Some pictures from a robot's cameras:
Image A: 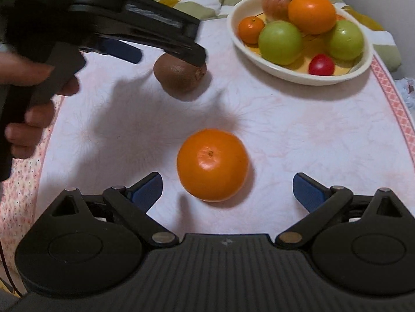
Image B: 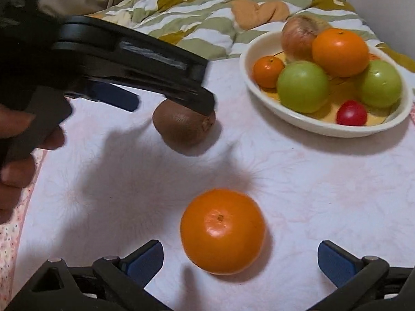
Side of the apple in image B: right.
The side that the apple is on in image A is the right.
